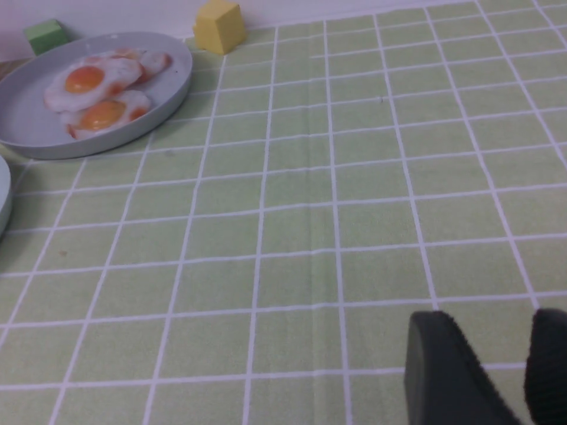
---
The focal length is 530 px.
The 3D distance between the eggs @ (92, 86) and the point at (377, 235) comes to 0.296 m.
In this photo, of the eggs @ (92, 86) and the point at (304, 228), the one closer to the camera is the point at (304, 228).
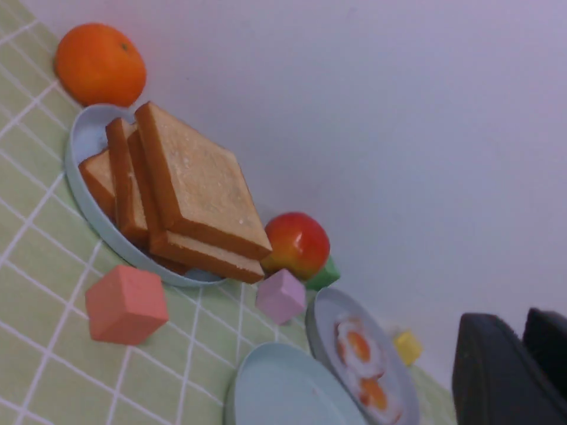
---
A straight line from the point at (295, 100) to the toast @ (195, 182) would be 0.191 m long.
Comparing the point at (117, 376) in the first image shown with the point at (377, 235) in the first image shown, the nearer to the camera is the point at (117, 376) in the first image shown.
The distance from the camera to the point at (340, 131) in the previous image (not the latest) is 0.398 m.
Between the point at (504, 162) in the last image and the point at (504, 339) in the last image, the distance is 0.554 m.
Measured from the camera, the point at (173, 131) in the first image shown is 0.430 m away.
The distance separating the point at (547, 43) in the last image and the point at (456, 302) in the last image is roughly 0.338 m.
